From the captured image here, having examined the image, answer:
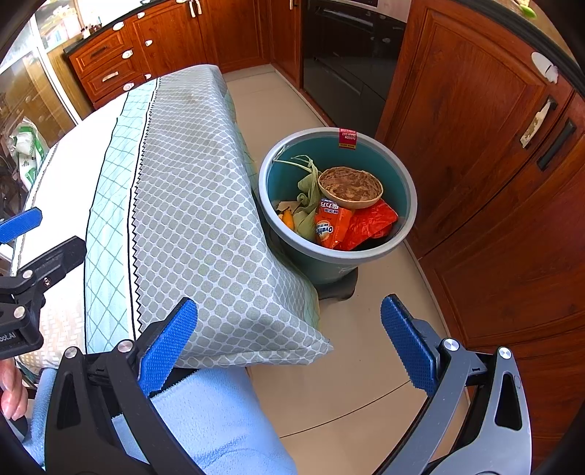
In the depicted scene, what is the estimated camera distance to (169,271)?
0.643 feet

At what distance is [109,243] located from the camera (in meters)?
0.207

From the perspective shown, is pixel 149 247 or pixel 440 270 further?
pixel 440 270

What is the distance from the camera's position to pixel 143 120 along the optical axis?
31.4 cm

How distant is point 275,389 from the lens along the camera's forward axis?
0.561 m

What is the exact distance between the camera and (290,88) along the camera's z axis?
3.791ft

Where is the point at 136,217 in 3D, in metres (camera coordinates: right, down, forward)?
(-0.178, -0.022, 0.219)

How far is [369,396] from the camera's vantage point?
0.534 meters

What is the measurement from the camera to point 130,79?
881 mm

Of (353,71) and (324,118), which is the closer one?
(353,71)

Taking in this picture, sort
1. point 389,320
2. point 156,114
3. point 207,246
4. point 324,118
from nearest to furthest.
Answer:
point 389,320 → point 207,246 → point 156,114 → point 324,118

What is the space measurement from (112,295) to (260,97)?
128.7 cm

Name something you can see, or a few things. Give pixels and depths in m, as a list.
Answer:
- filled trash bin (410, 219): 0.279 m

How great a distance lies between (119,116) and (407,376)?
106.5cm

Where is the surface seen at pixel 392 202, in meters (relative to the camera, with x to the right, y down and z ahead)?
(0.176, -0.056, 0.350)

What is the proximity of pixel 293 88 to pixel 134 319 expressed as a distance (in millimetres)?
1395

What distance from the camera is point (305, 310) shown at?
275 millimetres

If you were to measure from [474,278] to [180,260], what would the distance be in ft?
1.938
